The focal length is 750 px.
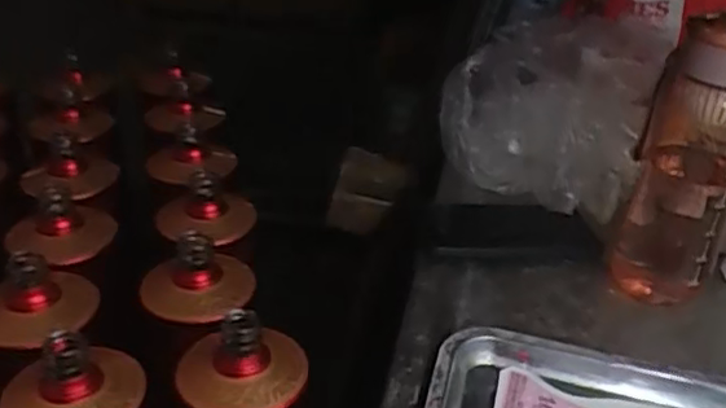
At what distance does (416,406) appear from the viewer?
490 mm

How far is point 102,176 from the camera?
0.688 metres

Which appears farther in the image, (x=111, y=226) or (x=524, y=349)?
(x=111, y=226)

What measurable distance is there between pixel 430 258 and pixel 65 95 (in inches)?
17.34

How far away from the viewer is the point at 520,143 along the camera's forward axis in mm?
724

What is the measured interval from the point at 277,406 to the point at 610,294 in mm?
320

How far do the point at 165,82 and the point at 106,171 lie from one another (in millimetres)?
205

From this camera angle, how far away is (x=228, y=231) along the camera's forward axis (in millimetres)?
613

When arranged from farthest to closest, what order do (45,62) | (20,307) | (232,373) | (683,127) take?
(45,62) → (683,127) → (20,307) → (232,373)

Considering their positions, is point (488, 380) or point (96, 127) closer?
point (488, 380)

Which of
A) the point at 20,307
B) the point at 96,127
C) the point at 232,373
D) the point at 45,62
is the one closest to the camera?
the point at 232,373

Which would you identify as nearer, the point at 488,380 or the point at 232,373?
the point at 232,373

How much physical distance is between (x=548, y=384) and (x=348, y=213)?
0.488m

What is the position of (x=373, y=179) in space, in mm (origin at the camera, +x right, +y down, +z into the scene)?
(14, -32, 981)

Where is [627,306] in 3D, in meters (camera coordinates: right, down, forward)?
(0.222, 0.086, 0.626)

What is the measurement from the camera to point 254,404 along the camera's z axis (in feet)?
1.469

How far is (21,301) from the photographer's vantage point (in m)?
0.517

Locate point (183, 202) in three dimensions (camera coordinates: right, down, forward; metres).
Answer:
(-0.153, -0.001, 0.647)

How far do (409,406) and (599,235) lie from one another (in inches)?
11.02

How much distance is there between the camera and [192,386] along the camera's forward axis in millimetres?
459

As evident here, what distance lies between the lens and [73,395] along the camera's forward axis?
440 millimetres

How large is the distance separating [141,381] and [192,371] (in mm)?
34

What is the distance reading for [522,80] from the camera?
0.746 meters
